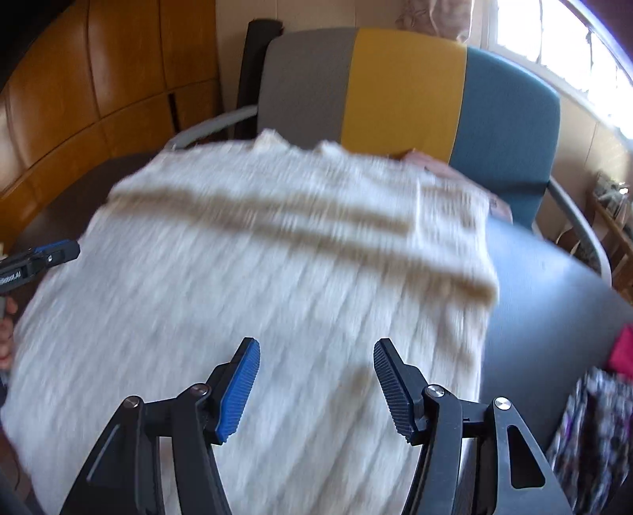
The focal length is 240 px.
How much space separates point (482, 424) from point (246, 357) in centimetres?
10.0

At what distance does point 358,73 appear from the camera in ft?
2.032

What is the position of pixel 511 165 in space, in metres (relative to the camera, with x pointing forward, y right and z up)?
(0.558, 0.659, 0.376)

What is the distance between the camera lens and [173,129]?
101.1cm

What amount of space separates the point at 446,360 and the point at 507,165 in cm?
82.8

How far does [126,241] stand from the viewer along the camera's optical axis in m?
0.208

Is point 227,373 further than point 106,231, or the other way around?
point 106,231

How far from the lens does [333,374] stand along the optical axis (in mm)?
133

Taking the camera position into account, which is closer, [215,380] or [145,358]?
[215,380]

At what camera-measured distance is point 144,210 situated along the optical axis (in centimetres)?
24.1

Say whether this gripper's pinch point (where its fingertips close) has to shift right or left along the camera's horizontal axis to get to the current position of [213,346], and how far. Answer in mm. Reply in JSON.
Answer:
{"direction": "left", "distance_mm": 65}

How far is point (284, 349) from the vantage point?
14.3cm

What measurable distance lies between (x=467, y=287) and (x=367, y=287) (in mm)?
81

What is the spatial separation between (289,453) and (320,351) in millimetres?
62

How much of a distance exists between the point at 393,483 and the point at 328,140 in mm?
957

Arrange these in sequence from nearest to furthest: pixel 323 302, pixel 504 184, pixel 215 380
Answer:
1. pixel 215 380
2. pixel 323 302
3. pixel 504 184

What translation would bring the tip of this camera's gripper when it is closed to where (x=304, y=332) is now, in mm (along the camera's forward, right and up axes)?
(21, -8, 3)

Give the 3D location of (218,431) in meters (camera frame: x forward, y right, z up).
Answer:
(0.062, -0.030, -0.048)

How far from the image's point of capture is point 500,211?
53.6 cm

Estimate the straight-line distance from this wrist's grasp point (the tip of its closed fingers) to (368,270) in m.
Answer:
0.077

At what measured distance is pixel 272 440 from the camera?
10.9 centimetres

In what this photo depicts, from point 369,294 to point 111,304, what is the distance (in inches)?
8.43

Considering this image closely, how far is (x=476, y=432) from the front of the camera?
6.1cm

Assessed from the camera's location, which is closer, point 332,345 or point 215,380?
point 215,380

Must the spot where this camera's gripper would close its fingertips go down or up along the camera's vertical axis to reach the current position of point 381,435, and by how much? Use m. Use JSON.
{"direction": "down", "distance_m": 0.048}

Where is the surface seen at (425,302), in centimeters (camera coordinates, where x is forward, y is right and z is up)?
(16.2, 7.9, -1.7)

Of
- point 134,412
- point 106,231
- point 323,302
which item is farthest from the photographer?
point 106,231
